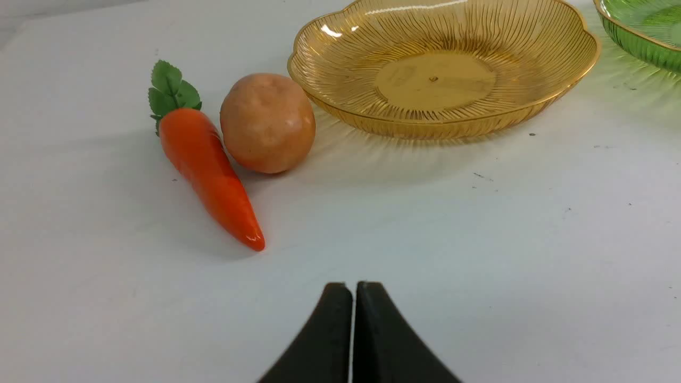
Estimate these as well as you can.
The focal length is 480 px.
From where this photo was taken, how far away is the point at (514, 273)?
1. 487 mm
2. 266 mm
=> 2
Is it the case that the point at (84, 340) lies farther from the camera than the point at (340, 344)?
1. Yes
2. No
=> 1
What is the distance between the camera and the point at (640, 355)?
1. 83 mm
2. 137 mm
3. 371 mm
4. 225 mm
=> 4
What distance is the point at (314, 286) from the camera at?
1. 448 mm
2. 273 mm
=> 2
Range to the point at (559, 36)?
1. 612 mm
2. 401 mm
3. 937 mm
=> 2
